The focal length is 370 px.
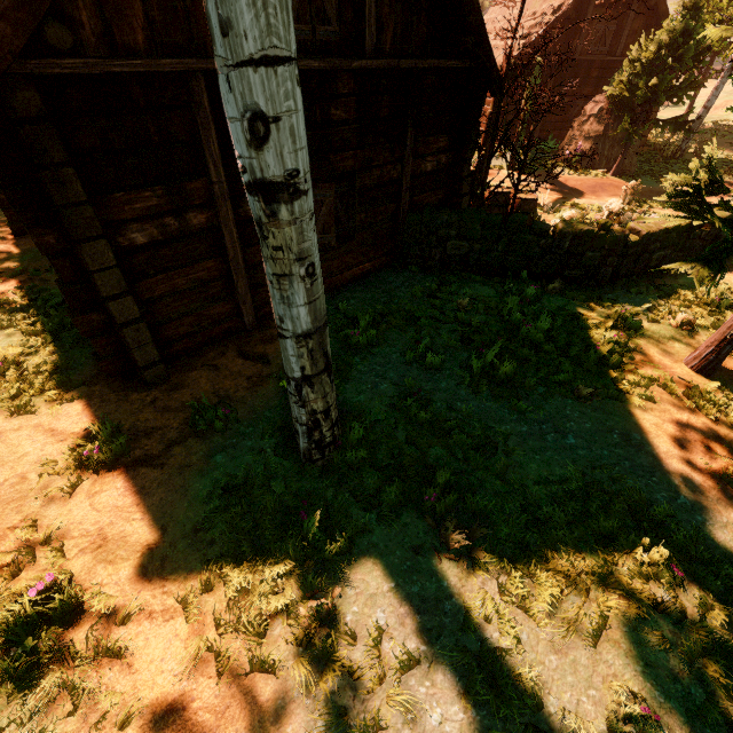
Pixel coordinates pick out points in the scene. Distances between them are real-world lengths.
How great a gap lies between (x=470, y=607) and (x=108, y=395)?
5.36m

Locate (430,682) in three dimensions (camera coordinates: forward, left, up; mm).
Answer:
(2953, -512, -2542)

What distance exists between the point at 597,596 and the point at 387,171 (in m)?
7.25

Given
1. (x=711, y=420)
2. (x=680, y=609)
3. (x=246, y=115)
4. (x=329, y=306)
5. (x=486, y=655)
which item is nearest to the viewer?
(x=246, y=115)

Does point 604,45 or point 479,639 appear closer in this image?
point 479,639

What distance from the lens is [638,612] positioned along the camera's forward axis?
3355 mm

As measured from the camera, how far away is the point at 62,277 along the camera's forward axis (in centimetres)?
436

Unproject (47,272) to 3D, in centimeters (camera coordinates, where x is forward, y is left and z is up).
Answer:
(809, 704, 209)

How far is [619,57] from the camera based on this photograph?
17.6 metres

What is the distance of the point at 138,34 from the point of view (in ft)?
13.3

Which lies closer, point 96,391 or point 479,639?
point 479,639

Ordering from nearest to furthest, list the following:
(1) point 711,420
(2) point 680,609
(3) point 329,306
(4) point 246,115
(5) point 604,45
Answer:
(4) point 246,115
(2) point 680,609
(1) point 711,420
(3) point 329,306
(5) point 604,45

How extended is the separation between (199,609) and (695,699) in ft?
13.7

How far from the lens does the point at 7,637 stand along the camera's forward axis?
2.96 m

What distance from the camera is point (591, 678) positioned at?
2.99m

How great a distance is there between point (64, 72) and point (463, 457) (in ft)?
18.9

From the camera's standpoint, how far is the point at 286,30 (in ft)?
6.42

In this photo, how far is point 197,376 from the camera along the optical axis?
222 inches

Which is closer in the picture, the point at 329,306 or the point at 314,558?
the point at 314,558

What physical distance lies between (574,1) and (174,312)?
2210 cm

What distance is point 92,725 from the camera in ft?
8.95

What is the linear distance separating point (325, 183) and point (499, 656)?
21.9 ft

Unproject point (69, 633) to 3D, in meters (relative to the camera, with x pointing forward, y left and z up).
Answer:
(3.15, 2.55, -2.30)
